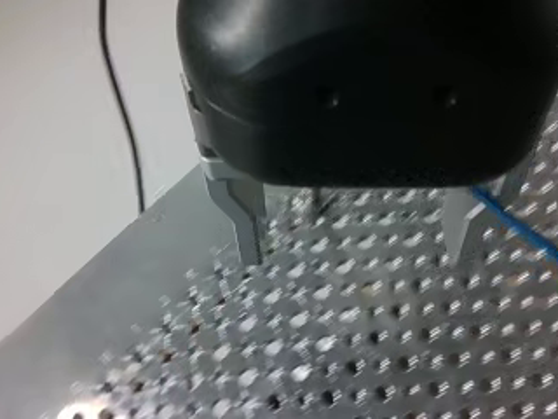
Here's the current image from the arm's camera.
Please determine how far apart pixel (152, 210) and pixel (323, 351) are. Give it in mm. Answer in JSON. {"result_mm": 131}
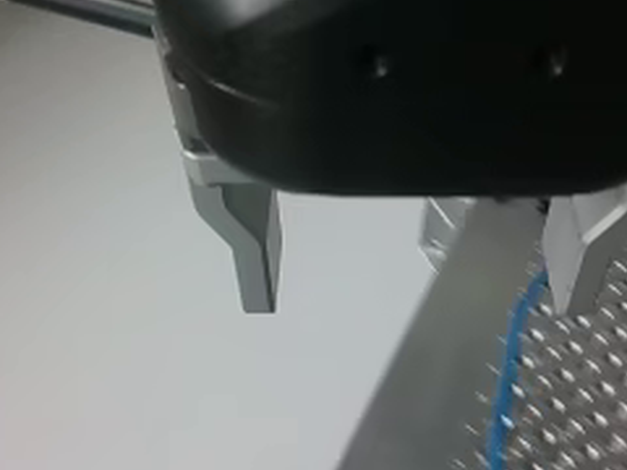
Please determine how far apart pixel (90, 419) and pixel (411, 379) are. Give it in mm. Answer in JSON. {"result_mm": 922}
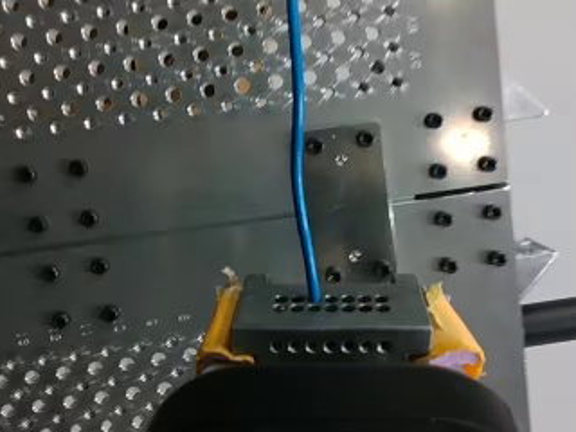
Please determine how far apart pixel (512, 364) and pixel (197, 215) are. Give it in mm. Answer in JSON. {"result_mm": 222}
